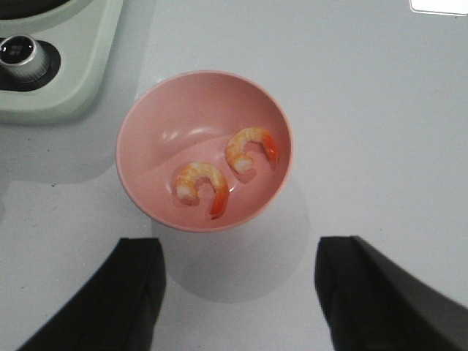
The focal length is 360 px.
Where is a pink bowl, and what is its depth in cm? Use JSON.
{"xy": [180, 123], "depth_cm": 32.1}
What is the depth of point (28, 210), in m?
0.318
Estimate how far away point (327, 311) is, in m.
0.103
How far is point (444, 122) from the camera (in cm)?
34.7
